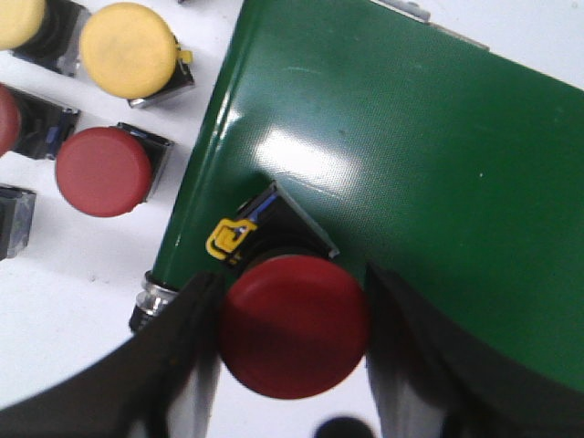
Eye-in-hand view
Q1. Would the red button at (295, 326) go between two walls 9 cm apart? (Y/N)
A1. Y

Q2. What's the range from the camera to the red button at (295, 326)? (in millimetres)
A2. 110 mm

